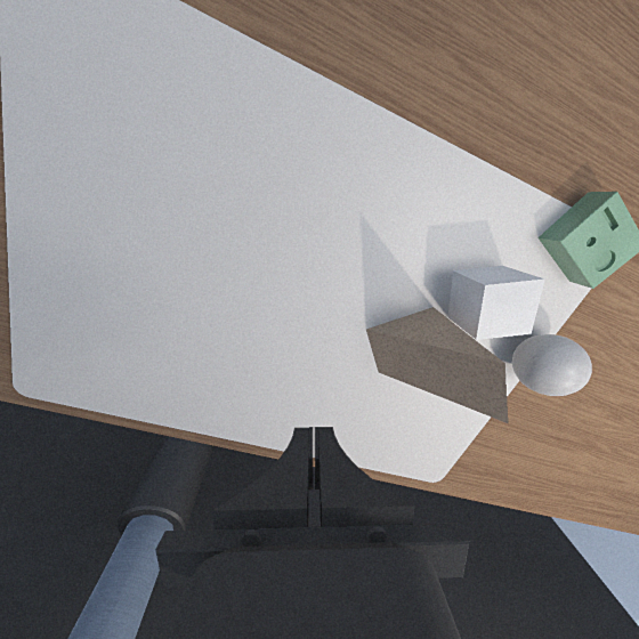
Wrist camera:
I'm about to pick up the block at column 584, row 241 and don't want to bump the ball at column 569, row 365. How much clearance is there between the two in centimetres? Approximately 5 cm
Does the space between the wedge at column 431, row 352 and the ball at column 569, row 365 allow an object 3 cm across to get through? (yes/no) Yes
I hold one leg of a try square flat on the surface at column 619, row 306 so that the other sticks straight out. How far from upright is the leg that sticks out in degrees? Approximately 0 degrees
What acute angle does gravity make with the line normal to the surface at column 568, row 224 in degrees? Approximately 89 degrees
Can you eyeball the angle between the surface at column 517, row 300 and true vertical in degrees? Approximately 90 degrees
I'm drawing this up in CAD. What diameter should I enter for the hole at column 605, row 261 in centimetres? Approximately 2 cm
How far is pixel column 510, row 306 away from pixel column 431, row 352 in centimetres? Approximately 8 cm
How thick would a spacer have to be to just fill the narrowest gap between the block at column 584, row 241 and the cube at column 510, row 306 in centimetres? Approximately 4 cm
